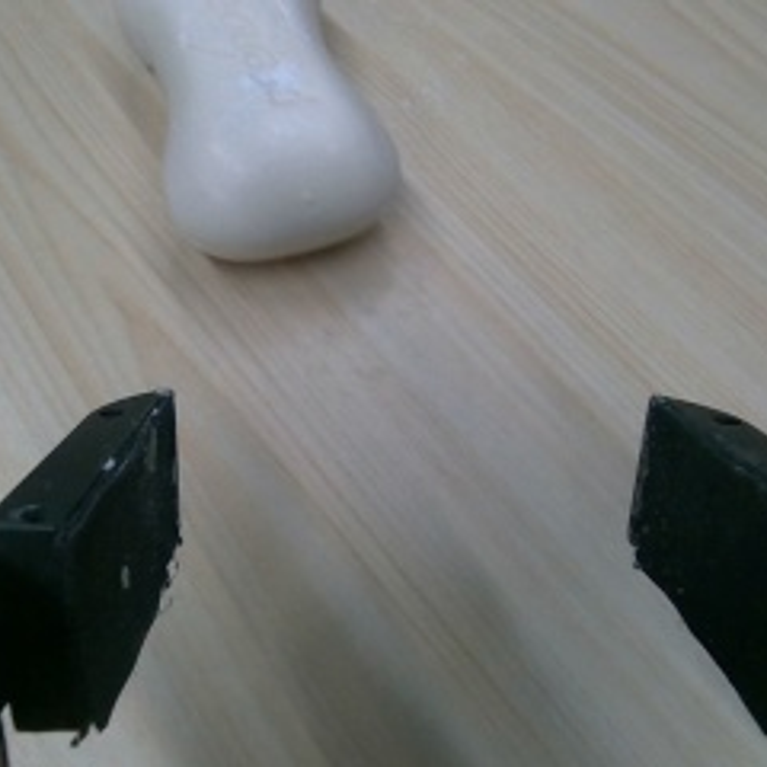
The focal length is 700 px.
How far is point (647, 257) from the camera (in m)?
0.171
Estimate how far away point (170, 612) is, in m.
0.133
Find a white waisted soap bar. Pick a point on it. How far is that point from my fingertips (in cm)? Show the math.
Where the fingertips would meet: pixel (392, 423), depth ≈ 11.2 cm
White waisted soap bar: pixel (279, 151), depth ≈ 13.9 cm
Forward = object depth − fingertip depth = 13.9 − 11.2 = 2.7 cm
Right of the fingertips ≈ -2.0 cm
Down from the fingertips ≈ -5.3 cm
Straight-line distance = √(forward² + right² + down²) = √(2.7² + (-2.0)² + (-5.3)²) = 6.3 cm
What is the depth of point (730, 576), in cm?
7.8
